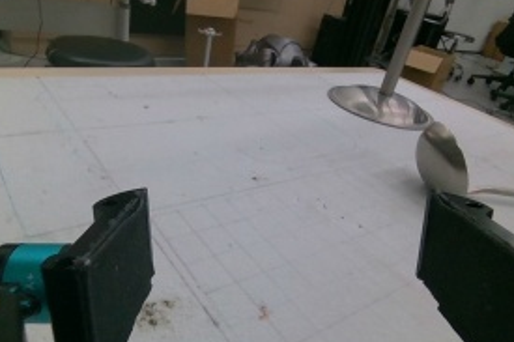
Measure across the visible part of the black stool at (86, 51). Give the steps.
True size: about 29.6 cm
Edges: (47, 51), (146, 51)
Apparent size = 146 - 47 = 99 px
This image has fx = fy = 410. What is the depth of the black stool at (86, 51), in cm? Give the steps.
Distance from the camera = focal length * true size / apparent size = 410 * 29.6 / 99 = 122.6 cm
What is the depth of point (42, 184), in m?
0.268
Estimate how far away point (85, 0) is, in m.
2.025
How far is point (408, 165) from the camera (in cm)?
40.9
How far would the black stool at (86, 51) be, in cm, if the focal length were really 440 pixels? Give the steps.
Distance from the camera = focal length * true size / apparent size = 440 * 29.6 / 99 = 131.6 cm
